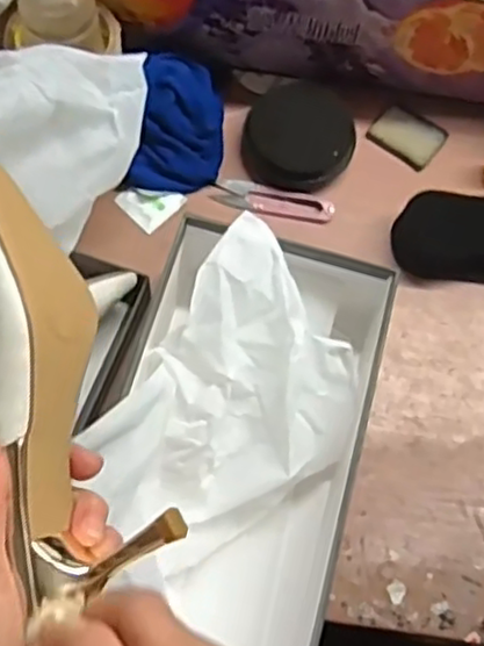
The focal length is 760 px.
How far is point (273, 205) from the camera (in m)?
0.64
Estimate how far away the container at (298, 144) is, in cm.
65.3
